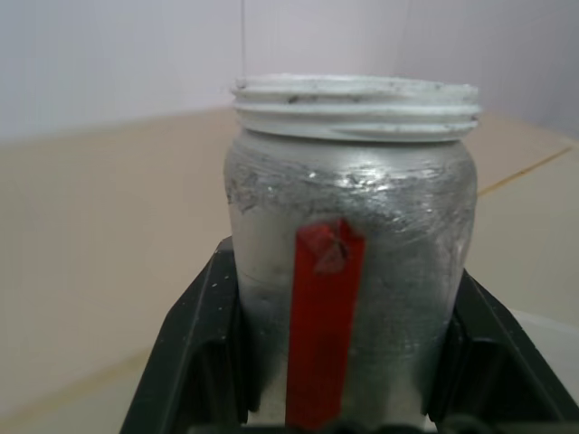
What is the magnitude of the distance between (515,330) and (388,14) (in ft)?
2.780

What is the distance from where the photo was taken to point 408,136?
0.181 feet

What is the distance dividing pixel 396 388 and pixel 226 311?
1.28 inches

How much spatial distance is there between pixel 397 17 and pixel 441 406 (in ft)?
2.861

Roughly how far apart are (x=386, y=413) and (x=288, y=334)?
0.078ft

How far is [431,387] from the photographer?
66 mm

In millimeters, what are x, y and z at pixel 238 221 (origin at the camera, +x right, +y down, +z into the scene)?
(-9, 0, 62)

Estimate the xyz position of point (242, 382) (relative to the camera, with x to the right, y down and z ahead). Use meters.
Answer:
(-0.009, 0.032, 0.069)

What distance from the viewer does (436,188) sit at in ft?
0.182

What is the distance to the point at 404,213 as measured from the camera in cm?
5.4

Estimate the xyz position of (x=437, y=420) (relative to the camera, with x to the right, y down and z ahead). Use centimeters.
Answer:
(2.7, 3.8, 6.5)

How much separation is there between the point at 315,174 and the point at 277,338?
2.9 cm

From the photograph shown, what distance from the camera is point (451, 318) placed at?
0.064m

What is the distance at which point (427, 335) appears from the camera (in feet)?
0.197

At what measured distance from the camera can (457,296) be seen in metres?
0.068

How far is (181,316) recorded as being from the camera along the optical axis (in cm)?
6.1

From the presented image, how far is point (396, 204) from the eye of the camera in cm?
5.4
